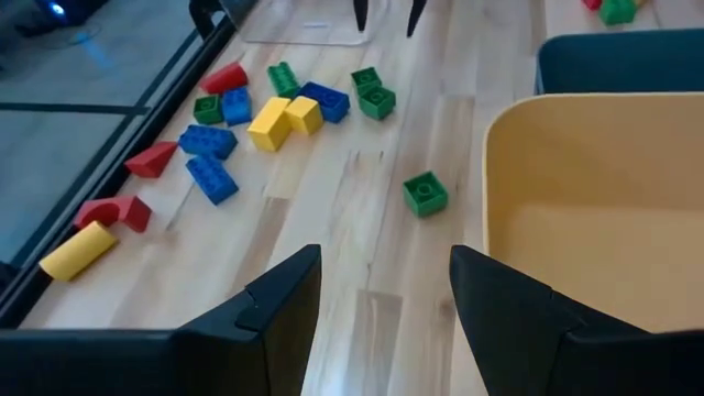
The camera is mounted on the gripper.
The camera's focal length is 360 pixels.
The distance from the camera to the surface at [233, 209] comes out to 38.1cm.
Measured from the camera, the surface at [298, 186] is 38.5cm away.
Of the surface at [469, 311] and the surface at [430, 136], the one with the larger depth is the surface at [430, 136].
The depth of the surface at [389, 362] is 27.0cm.
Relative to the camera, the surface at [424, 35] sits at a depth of 51.2cm.
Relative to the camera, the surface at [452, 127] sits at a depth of 40.0cm.
